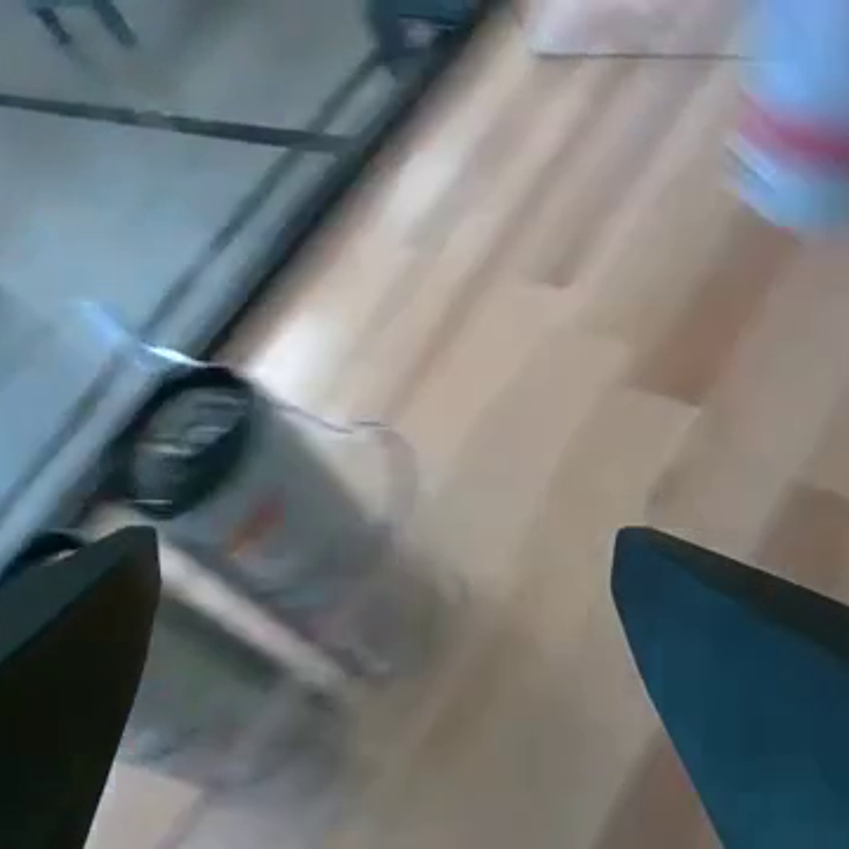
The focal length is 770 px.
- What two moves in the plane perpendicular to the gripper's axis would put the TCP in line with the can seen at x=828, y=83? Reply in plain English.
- You'd move 137 mm right and 76 mm up.
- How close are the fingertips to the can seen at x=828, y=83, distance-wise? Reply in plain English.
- Something like 215 mm.
